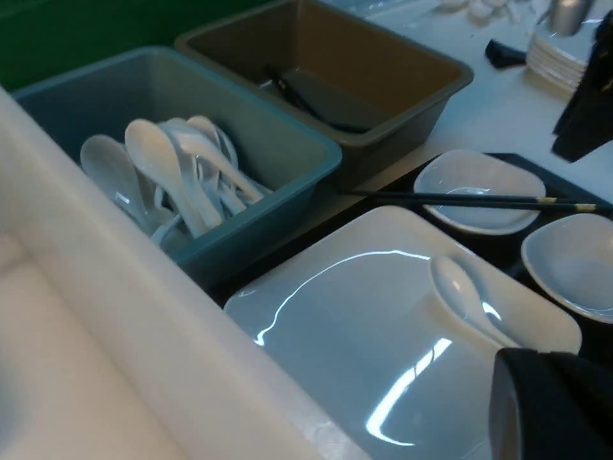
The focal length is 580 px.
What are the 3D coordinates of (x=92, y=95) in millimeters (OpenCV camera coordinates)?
(-233, -147, 643)

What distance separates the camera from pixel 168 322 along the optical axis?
1.120 feet

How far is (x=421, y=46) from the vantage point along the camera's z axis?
715mm

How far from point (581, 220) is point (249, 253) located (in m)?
0.332

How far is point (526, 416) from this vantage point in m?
0.087

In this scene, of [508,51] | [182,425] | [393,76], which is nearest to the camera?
[182,425]

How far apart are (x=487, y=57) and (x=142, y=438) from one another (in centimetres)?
76.5

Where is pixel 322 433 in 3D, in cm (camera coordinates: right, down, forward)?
(0.8, 9.9, 27.9)

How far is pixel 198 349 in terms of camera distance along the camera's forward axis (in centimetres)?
32.5

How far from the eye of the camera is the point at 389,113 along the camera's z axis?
2.503 feet

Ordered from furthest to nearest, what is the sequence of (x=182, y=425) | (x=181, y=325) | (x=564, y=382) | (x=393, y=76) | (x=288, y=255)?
1. (x=393, y=76)
2. (x=288, y=255)
3. (x=182, y=425)
4. (x=181, y=325)
5. (x=564, y=382)

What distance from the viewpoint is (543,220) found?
592mm

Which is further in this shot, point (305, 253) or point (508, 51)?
point (508, 51)

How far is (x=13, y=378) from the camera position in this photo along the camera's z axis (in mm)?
454

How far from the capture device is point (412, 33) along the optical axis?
0.973 metres

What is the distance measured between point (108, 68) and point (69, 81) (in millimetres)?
46

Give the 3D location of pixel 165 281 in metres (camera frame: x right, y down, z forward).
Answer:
(-0.085, 0.031, 0.350)

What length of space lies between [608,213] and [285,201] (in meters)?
0.349

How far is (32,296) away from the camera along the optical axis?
1.683 feet

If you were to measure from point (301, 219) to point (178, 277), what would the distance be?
0.812 feet

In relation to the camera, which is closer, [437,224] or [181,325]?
[181,325]

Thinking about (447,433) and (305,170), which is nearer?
(447,433)

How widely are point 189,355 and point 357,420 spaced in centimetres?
16.0
